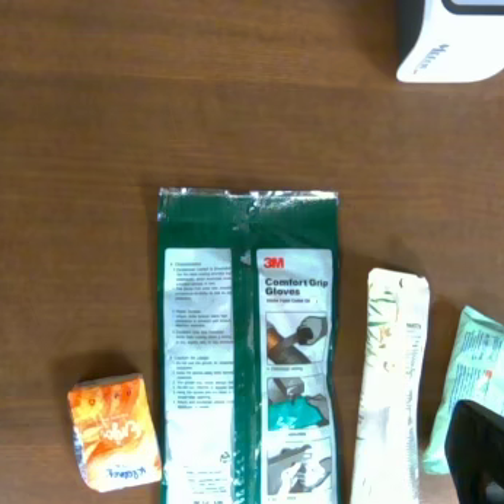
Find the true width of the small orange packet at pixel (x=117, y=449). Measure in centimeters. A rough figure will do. That'd be about 6 cm.
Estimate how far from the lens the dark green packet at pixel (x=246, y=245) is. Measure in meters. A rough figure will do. 0.36 m, roughly.
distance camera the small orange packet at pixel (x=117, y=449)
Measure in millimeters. Maybe 327 mm.
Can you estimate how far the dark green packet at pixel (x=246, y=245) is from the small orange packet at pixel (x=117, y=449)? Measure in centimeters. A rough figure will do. 17 cm
